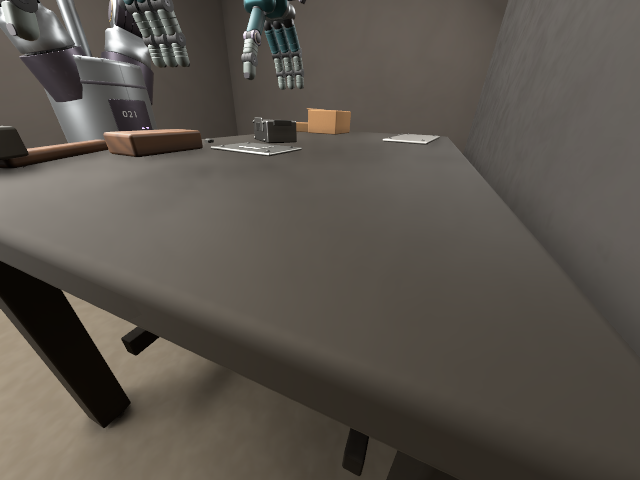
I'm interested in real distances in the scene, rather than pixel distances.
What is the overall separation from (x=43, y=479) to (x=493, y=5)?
3.736m

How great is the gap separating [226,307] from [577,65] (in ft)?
2.371

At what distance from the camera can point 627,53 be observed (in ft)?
1.086

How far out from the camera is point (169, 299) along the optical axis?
0.147 metres

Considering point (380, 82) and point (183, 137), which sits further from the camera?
point (380, 82)

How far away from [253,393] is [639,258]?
0.946 metres

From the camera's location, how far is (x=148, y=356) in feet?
3.033

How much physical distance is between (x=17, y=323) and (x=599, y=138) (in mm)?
1137

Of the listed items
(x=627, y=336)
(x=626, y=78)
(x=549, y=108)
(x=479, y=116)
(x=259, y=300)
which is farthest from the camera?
(x=479, y=116)

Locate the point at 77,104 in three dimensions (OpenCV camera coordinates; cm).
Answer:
(-93.7, -52.3, 91.6)

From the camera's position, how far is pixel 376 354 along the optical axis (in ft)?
0.372

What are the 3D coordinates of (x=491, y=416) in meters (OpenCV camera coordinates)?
(0.067, 0.069, 0.092)

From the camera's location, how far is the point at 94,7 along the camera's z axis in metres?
1.863

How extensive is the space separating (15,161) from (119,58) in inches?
36.03

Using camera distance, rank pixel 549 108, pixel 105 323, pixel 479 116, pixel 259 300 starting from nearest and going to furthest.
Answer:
pixel 259 300
pixel 549 108
pixel 105 323
pixel 479 116

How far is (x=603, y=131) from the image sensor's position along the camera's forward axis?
344 mm

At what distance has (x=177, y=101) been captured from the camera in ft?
8.581

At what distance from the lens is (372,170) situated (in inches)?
19.43

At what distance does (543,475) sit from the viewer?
3.36 inches

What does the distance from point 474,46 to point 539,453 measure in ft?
10.273

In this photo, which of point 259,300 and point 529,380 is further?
point 259,300

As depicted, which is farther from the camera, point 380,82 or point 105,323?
point 380,82

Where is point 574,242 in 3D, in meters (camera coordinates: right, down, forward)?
(0.380, 0.004, 0.354)
